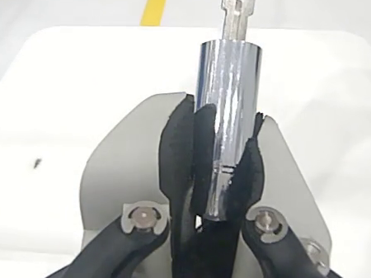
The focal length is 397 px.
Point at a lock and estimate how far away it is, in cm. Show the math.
Position in the image: (229, 98)
Endpoints: (215, 215), (231, 39)
Span in the image = √((231 - 215)² + (215 - 39)²) = 177 px
Actual span ≈ 5.2 cm
Distance = focal length · actual span / span in the image = 397 · 5.2 / 177 = 11.7 cm
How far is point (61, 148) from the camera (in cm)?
49.6
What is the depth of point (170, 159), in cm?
9.7
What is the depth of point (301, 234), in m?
0.09
